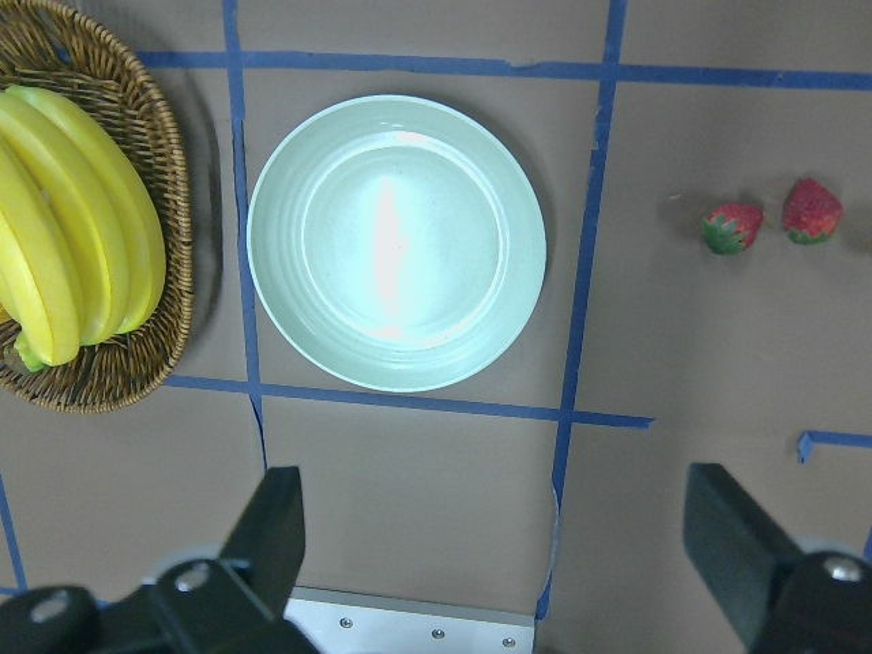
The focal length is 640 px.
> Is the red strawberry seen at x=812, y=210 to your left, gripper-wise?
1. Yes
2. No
2
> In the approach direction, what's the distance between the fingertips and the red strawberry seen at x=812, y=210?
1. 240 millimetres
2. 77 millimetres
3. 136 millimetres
1
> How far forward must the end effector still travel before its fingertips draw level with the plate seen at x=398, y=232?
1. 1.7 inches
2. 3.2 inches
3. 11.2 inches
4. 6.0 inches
3
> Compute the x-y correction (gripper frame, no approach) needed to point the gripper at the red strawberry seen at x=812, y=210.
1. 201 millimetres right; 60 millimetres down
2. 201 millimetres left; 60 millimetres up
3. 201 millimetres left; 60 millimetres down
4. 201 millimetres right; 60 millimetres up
4
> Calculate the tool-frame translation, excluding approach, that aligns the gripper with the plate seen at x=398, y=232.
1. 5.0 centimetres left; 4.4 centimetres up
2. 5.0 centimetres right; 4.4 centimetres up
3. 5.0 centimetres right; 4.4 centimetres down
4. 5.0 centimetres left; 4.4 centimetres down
1
